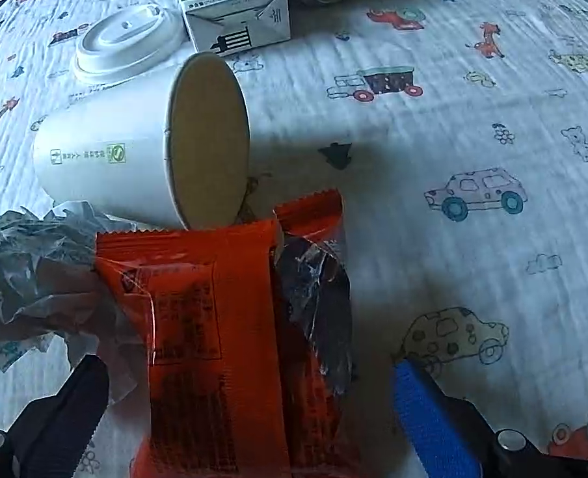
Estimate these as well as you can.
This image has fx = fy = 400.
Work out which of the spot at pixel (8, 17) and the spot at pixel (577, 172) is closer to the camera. spot at pixel (577, 172)
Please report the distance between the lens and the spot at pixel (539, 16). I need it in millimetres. 259
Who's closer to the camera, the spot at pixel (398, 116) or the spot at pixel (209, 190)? spot at pixel (209, 190)
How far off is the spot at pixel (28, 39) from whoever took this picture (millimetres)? 313
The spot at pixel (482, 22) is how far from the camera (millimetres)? 250
